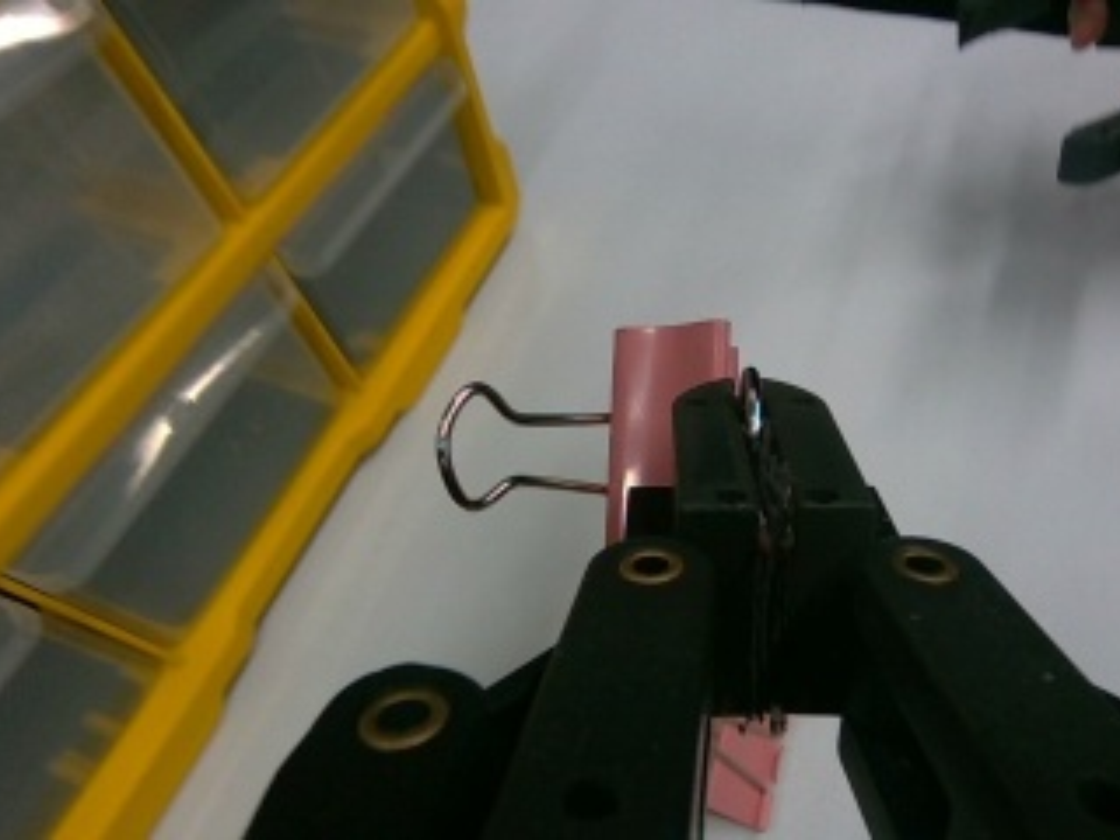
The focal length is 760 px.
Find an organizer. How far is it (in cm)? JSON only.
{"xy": [225, 194], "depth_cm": 23.4}
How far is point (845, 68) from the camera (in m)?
0.469
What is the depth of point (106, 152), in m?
0.196
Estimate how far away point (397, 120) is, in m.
0.292
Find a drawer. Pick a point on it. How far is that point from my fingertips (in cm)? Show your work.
Where the fingertips would meet: pixel (736, 471), depth ≈ 11.4 cm
Drawer: pixel (134, 551), depth ≈ 23.6 cm
Ahead = object depth - fingertip depth = 23.6 - 11.4 = 12.2 cm
Right of the fingertips ≈ -17.8 cm
Down from the fingertips ≈ 3.3 cm
Total distance = √(ahead² + right² + down²) = √(12.2² + (-17.8)² + 3.3²) = 21.8 cm
